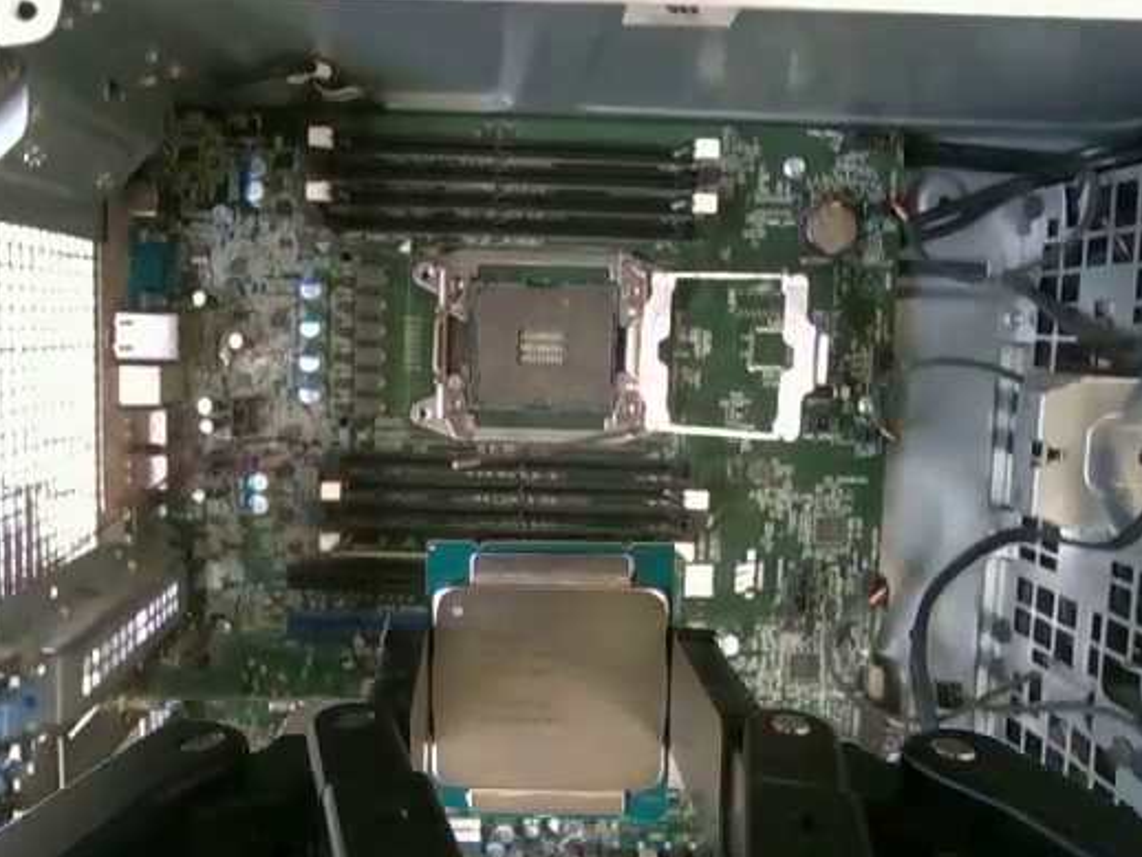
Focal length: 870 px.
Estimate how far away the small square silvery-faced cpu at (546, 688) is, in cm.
16.1
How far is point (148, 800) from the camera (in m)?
0.09
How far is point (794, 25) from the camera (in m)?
0.24
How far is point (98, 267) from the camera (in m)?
0.31
